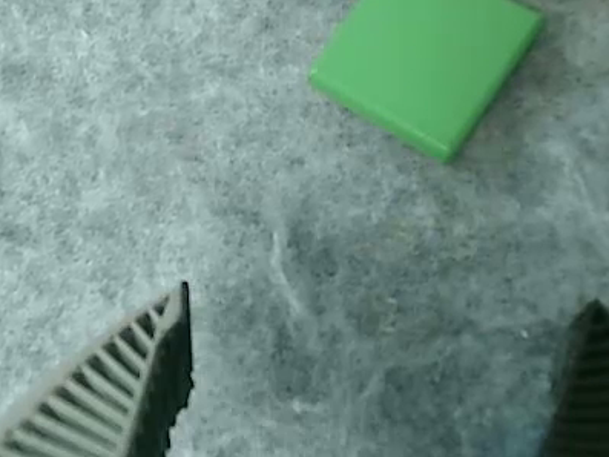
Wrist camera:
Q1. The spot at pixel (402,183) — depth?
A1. Roughly 15.1cm.

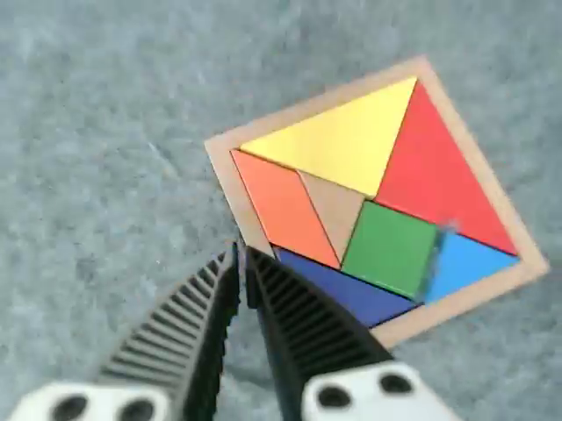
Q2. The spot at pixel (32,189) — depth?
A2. Roughly 19.7cm.

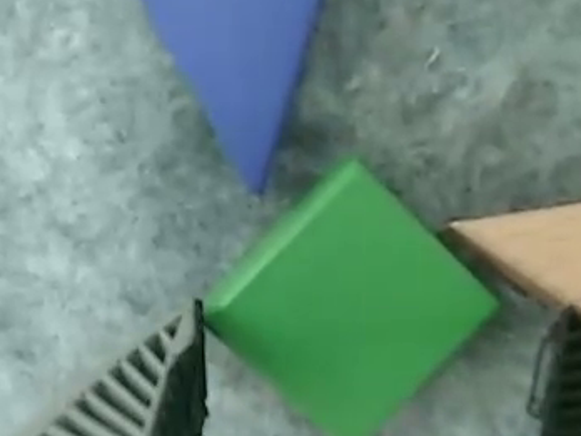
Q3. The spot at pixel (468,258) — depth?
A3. Roughly 12.8cm.

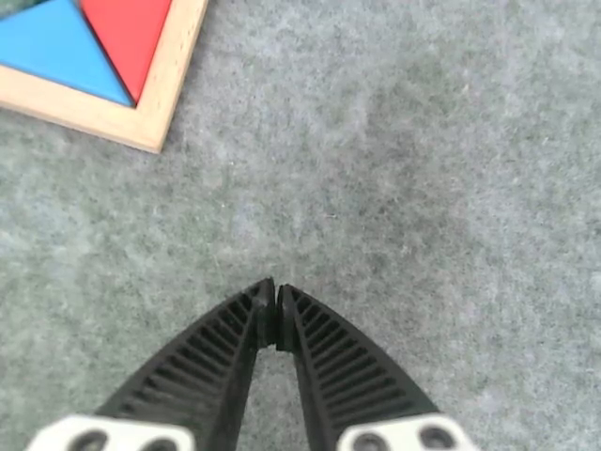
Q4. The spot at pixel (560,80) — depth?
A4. Roughly 18.0cm.

